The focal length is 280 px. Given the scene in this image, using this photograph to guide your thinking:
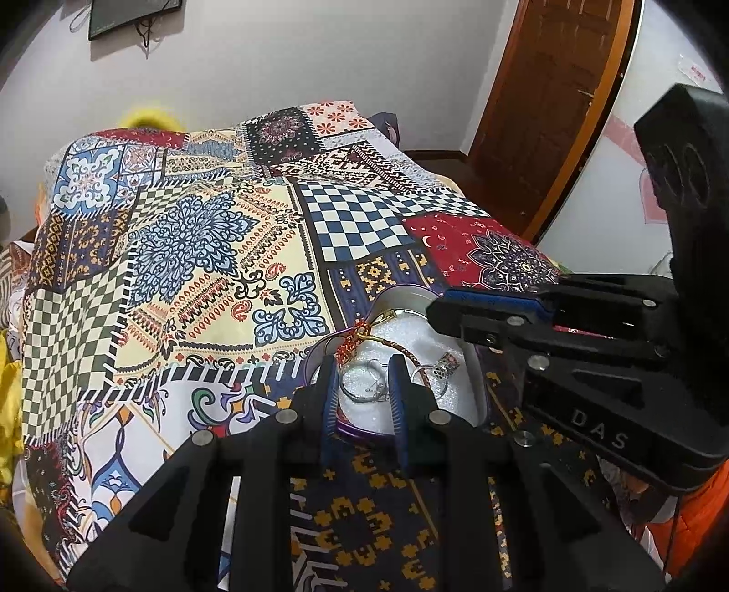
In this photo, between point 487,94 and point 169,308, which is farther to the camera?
point 487,94

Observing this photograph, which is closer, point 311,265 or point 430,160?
point 311,265

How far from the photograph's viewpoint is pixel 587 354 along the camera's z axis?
6.8 cm

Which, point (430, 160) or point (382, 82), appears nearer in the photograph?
point (382, 82)

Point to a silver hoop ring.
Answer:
(359, 385)

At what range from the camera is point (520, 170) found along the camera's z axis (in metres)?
1.447

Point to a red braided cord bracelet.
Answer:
[353, 339]

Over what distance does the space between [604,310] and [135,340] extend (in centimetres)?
27.1

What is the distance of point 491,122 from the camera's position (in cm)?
153.0

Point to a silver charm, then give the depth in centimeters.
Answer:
(444, 364), 15.0 centimeters

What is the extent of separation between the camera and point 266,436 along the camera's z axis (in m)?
0.068

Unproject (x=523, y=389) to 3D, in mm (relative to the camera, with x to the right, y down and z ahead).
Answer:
(48, 29, 72)

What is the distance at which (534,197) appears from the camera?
141.2 cm

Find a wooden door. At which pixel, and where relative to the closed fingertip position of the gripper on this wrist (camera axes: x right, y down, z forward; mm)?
[546,100], offset (1051, -1154, 940)

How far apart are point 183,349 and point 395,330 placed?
12.9 cm

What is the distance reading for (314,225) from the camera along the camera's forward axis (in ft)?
0.774

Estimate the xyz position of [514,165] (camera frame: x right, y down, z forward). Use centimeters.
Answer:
(95.8, -82.1, 148.3)

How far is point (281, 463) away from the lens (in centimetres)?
6.1

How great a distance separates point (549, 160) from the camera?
4.018 ft

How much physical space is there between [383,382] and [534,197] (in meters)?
1.737

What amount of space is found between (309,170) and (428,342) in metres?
0.409

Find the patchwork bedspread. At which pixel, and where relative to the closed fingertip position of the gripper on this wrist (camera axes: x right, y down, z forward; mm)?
(205,254), offset (-119, -63, 52)
